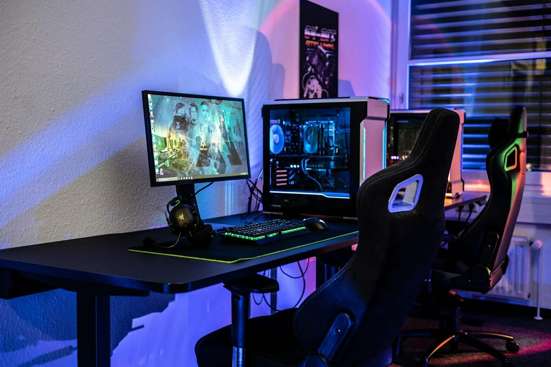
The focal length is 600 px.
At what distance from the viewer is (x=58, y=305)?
6.41 feet

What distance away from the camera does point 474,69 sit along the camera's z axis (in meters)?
4.17

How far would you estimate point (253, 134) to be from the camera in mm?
2907

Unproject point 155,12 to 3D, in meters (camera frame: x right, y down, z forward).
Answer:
(-0.46, -0.66, 2.31)

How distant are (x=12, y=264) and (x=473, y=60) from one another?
3.45m

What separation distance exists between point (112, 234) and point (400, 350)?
1.80 meters

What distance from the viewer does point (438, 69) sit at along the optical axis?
14.1 feet

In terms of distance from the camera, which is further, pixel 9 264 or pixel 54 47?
pixel 54 47

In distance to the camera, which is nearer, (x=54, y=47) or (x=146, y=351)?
(x=54, y=47)

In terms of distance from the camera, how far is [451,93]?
4246mm

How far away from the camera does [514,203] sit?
2.78 meters

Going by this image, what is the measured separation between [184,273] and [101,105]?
3.04 ft

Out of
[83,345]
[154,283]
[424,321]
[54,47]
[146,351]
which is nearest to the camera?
[154,283]

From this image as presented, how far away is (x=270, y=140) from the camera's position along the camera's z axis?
2616 mm

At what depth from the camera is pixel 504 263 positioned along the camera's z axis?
9.83 ft

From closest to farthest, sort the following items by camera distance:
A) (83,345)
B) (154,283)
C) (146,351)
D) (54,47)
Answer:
(154,283)
(83,345)
(54,47)
(146,351)

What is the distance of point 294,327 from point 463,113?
8.07 feet

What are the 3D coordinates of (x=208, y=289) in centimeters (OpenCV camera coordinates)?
(-31, 48, 274)

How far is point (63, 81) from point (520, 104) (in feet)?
10.4

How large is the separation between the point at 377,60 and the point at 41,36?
272 centimetres

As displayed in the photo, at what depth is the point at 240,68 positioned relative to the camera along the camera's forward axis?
111 inches

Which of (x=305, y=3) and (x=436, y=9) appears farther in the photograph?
(x=436, y=9)

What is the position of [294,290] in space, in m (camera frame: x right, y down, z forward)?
(0.10, 0.60, 3.34)
